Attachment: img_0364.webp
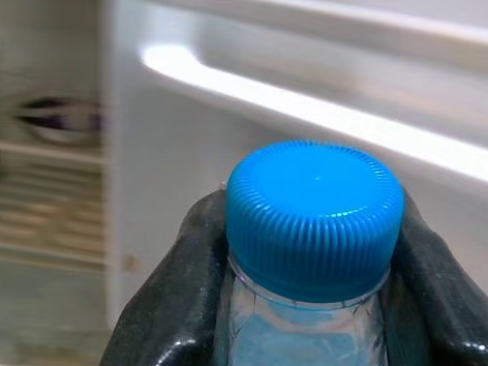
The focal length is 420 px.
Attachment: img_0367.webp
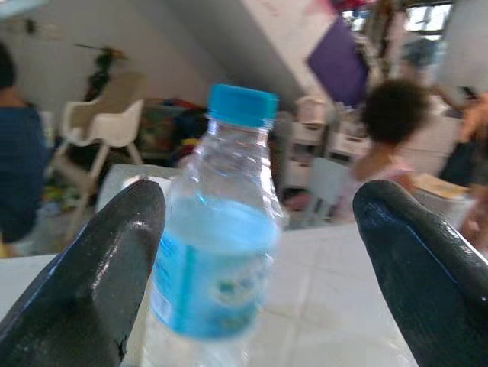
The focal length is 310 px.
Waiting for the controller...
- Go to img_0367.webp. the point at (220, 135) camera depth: 15.1 centimetres.
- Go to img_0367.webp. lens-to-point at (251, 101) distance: 14.5 centimetres.
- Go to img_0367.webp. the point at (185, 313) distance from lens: 14.7 centimetres.
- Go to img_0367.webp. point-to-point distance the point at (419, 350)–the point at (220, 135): 11.4 centimetres.
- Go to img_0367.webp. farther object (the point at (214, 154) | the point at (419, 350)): The point at (214, 154).
